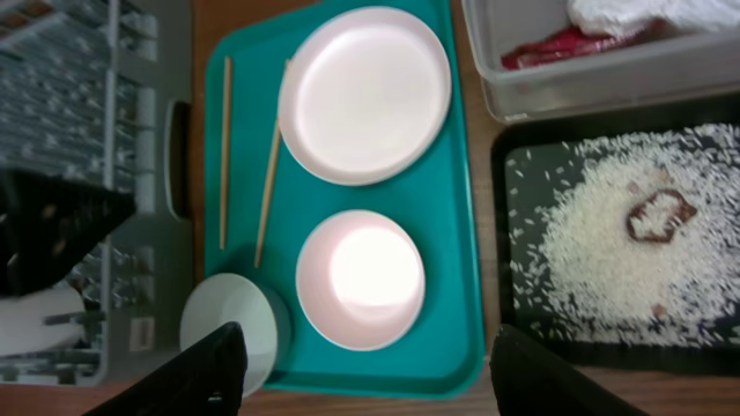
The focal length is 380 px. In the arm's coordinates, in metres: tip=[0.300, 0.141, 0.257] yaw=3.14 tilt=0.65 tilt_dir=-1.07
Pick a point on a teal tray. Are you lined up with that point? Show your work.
Teal tray: pixel (428, 365)
Going straight down, the gripper lands at: (468, 282)
Error right in the image ≈ -0.038 m
Error up in the image ≈ -0.077 m
Image right, in the arm's axes = (cos(yaw), sin(yaw)) = (cos(3.14), sin(3.14)) = (-1.000, 0.002)
Image up, in the arm's axes = (-sin(yaw), cos(yaw)) = (-0.002, -1.000)
Move = error right × image right + error up × image up = -0.038 × (-1.000, 0.002) + (-0.077) × (-0.002, -1.000) = (0.038, 0.077) m
Goal = tip + move = (0.300, 0.141) + (0.038, 0.077) = (0.338, 0.218) m
Distance to move = √(0.038² + 0.077²) = 0.086 m
Lined up (within 0.02 m)? 0.086 ≥ 0.02, so no
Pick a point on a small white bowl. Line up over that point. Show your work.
Small white bowl: pixel (361, 267)
Going straight down, the gripper lands at: (468, 282)
Error right in the image ≈ -0.099 m
Error up in the image ≈ 0.012 m
Image right, in the arm's axes = (cos(yaw), sin(yaw)) = (cos(3.14), sin(3.14)) = (-1.000, 0.002)
Image up, in the arm's axes = (-sin(yaw), cos(yaw)) = (-0.002, -1.000)
Move = error right × image right + error up × image up = -0.099 × (-1.000, 0.002) + 0.012 × (-0.002, -1.000) = (0.099, -0.012) m
Goal = tip + move = (0.300, 0.141) + (0.099, -0.012) = (0.399, 0.129) m
Distance to move = √(0.099² + (-0.012)²) = 0.100 m
Lined up already (within 0.02 m)? 0.100 ≥ 0.02, so no
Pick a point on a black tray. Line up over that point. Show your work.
Black tray: pixel (710, 359)
Going straight down, the gripper lands at: (468, 282)
Error right in the image ≈ 0.168 m
Error up in the image ≈ -0.051 m
Image right, in the arm's axes = (cos(yaw), sin(yaw)) = (cos(3.14), sin(3.14)) = (-1.000, 0.002)
Image up, in the arm's axes = (-sin(yaw), cos(yaw)) = (-0.002, -1.000)
Move = error right × image right + error up × image up = 0.168 × (-1.000, 0.002) + (-0.051) × (-0.002, -1.000) = (-0.168, 0.051) m
Goal = tip + move = (0.300, 0.141) + (-0.168, 0.051) = (0.132, 0.192) m
Distance to move = √((-0.168)² + 0.051²) = 0.176 m
Lined up already (within 0.02 m)? 0.176 ≥ 0.02, so no
